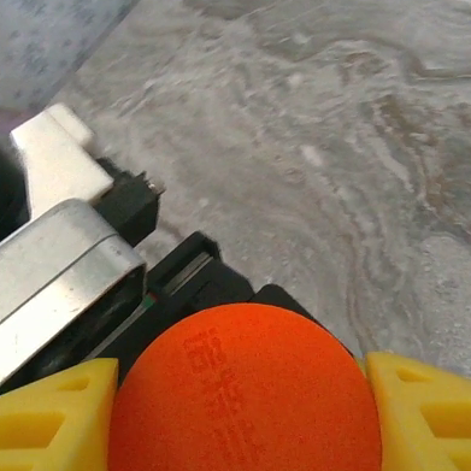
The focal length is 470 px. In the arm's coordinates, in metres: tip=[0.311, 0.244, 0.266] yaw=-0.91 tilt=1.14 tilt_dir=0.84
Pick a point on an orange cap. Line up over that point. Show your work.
Orange cap: pixel (247, 401)
Where the gripper would land: (239, 382)
Gap right in the image ≈ 0.007 m
Gap up in the image ≈ -0.008 m
Image right, in the arm's axes = (cos(yaw), sin(yaw)) = (cos(-0.91), sin(-0.91)) = (0.614, -0.790)
Image up, in the arm's axes = (-sin(yaw), cos(yaw)) = (0.790, 0.614)
Move = gap right × image right + gap up × image up = 0.007 × (0.614, -0.790) + (-0.008) × (0.790, 0.614) = (-0.002, -0.010) m
Target = tip + move = (0.311, 0.244) + (-0.002, -0.010) = (0.309, 0.234) m
Length of the move = √((-0.002)² + (-0.010)²) = 0.010 m
Lined up to begin with (within 0.02 m)? 0.010 < 0.02, so yes
